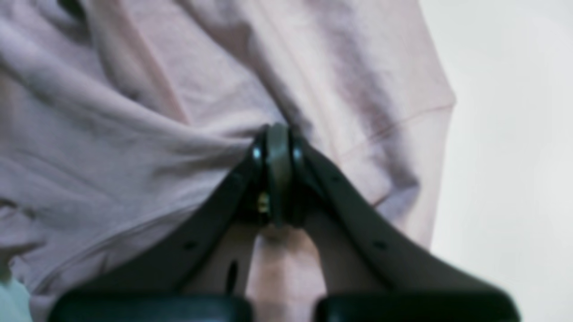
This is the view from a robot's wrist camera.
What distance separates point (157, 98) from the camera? The depth is 11.8 cm.
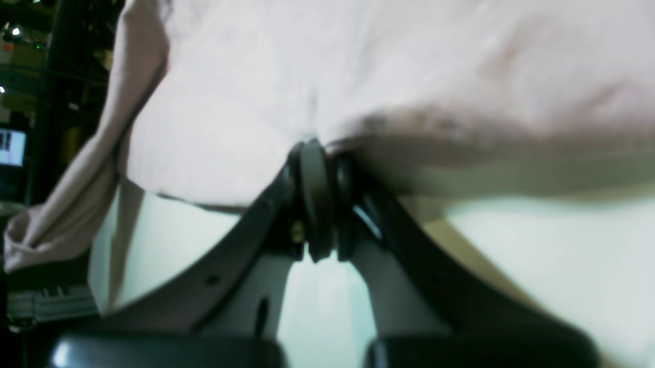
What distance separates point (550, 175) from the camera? The depth is 7.8 cm.
